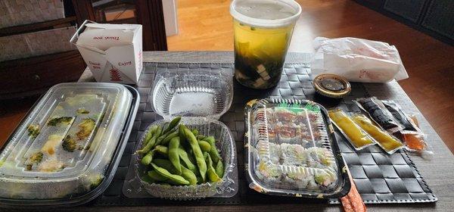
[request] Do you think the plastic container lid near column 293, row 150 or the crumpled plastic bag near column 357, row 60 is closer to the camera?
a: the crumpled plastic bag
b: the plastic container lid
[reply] b: the plastic container lid
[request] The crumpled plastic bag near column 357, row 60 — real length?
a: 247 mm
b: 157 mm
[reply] b: 157 mm
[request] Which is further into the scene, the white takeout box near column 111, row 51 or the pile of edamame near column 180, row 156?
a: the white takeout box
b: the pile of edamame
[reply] a: the white takeout box
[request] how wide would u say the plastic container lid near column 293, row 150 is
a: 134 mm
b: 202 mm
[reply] a: 134 mm
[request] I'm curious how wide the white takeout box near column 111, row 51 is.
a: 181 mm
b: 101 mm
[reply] b: 101 mm
